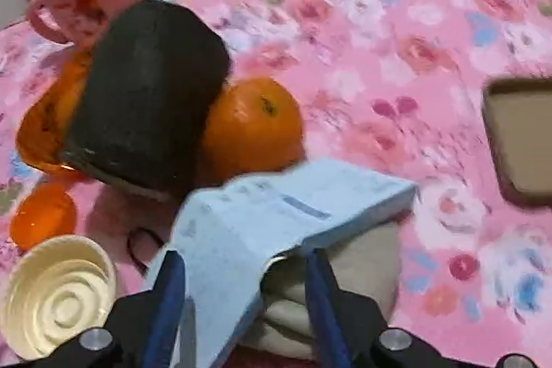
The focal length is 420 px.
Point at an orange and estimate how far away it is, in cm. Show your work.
Location: (254, 126)
Edge pixels: (202, 137), (302, 115)
Size in pixels = sqrt((302 - 202)^2 + (137 - 115)^2) = 102 px
Real size ≈ 4.4 cm
Depth = focal length * real size / size in pixels = 420 * 4.4 / 102 = 18.1 cm
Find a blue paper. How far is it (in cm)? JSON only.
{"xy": [274, 220], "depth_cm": 13.8}
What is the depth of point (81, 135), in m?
0.17
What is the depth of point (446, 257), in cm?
14.3
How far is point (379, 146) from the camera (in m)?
0.19
